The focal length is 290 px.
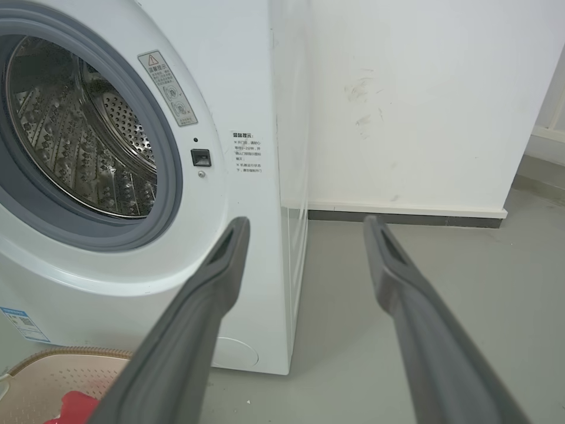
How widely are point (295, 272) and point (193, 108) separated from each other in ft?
1.305

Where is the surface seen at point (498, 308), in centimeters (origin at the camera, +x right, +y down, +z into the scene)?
(56.5, 25.3, 71.6)

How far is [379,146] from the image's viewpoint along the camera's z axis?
90.7 centimetres

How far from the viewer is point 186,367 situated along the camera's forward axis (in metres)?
0.064

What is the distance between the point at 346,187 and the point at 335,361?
0.567m

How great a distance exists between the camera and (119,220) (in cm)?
54.3

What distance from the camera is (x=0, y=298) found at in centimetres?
58.3

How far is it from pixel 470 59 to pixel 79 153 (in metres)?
1.033

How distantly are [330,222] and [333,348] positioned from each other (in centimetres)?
50.5

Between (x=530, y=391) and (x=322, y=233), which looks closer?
(x=530, y=391)

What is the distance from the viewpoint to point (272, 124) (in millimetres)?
313

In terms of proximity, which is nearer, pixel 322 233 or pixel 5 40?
pixel 5 40

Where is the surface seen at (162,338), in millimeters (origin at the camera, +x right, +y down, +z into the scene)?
(-27, 29, 68)

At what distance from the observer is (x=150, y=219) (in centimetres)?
42.9

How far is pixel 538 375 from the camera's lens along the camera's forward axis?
56.8cm

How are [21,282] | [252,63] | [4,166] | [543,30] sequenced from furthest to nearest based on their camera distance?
[543,30] → [21,282] → [4,166] → [252,63]

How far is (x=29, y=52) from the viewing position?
1.676ft

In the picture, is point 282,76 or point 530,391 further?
point 530,391

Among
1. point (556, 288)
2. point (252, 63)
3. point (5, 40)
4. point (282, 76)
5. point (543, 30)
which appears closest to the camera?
point (252, 63)

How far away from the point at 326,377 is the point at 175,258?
40.4 centimetres

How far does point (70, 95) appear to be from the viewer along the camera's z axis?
0.710m

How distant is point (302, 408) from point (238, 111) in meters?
0.556

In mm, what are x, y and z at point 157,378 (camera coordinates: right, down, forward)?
(-25, 34, 60)
